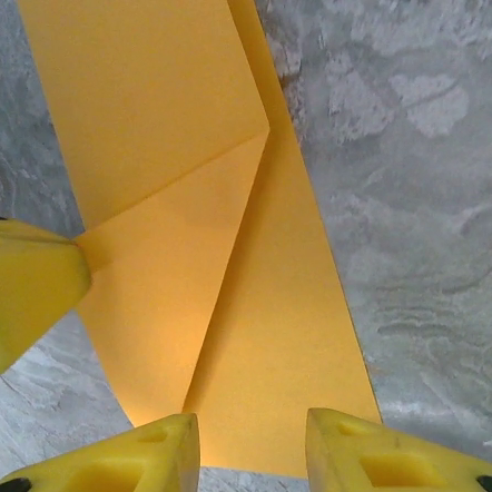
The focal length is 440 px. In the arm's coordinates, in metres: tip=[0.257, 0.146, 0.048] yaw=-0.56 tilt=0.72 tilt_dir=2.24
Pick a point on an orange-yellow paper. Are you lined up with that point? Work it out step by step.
Orange-yellow paper: pixel (214, 311)
Going straight down, the gripper lands at: (331, 374)
Gap right in the image: about -0.037 m
Gap up in the image: about 0.012 m
Image right, in the arm's axes = (cos(yaw), sin(yaw)) = (cos(-0.56), sin(-0.56)) = (0.847, -0.531)
Image up, in the arm's axes = (-sin(yaw), cos(yaw)) = (0.531, 0.847)
Move = gap right * image right + gap up * image up = -0.037 * (0.847, -0.531) + 0.012 * (0.531, 0.847) = (-0.025, 0.030) m
New position = tip + move = (0.257, 0.146) + (-0.025, 0.030) = (0.232, 0.176) m
Distance to move = sqrt((-0.025)^2 + 0.030^2) = 0.039 m
Lined up (within 0.02 m)? 0.039 >= 0.02, so no
